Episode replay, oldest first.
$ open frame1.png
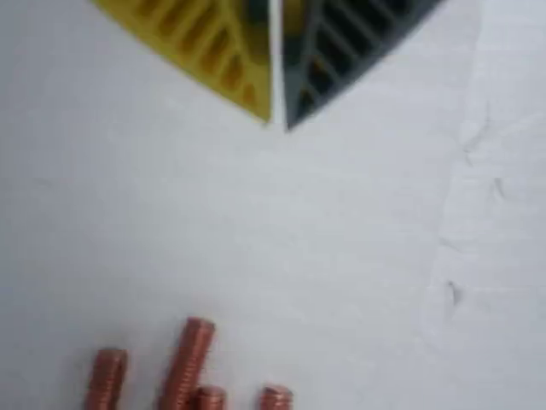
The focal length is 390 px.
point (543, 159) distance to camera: 21.9 centimetres
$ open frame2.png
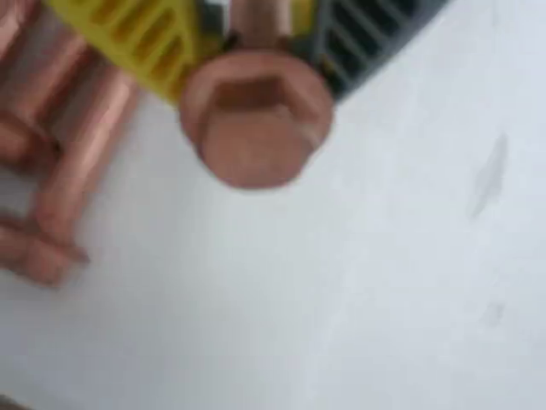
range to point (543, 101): 16.1 centimetres
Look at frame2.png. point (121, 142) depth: 16.5 centimetres
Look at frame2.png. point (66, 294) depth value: 17.8 centimetres
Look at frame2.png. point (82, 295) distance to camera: 17.8 centimetres
